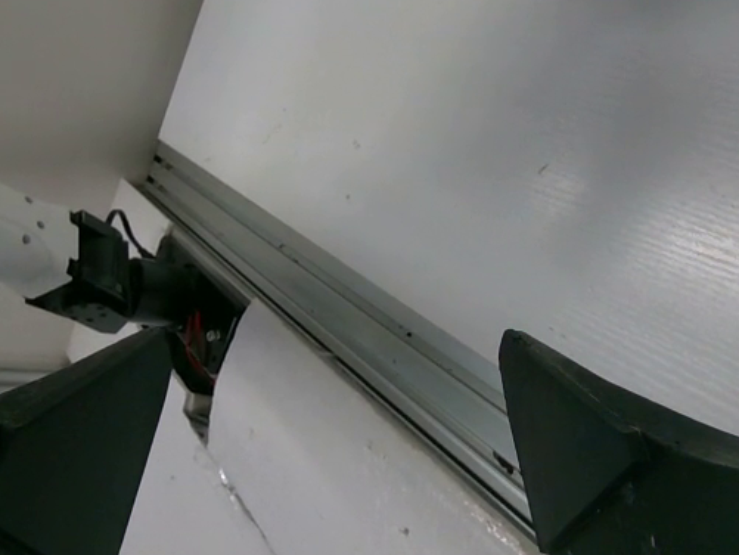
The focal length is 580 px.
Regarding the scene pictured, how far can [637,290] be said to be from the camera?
0.273m

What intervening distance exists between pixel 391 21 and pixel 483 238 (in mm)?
199

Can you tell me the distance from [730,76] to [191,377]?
1.611 ft

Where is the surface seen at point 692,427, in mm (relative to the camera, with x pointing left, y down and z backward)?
(-48, 22, -86)

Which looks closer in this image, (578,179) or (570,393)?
(570,393)

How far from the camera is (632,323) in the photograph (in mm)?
273

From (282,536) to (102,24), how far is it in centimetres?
62.0

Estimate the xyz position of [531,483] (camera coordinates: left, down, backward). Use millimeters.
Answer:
(-34, 43, -123)

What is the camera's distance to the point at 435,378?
36.0 centimetres

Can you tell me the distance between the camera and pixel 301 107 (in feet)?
1.645

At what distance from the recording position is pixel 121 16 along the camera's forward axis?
2.278ft

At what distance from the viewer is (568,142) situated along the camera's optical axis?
0.310m

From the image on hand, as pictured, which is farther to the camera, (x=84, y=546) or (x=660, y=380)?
(x=660, y=380)

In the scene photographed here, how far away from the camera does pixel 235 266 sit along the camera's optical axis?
549 mm

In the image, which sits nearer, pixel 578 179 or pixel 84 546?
pixel 84 546

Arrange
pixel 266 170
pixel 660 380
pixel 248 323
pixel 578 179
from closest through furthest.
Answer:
pixel 660 380 → pixel 578 179 → pixel 248 323 → pixel 266 170

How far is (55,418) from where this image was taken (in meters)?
0.092

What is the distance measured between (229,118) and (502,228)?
0.370 metres

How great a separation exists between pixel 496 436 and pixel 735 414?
0.122 m

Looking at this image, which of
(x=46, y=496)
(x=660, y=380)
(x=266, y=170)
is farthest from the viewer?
(x=266, y=170)

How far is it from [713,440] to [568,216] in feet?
0.779

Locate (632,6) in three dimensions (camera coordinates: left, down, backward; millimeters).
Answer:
(-135, -139, -296)

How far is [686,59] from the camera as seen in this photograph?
272 mm
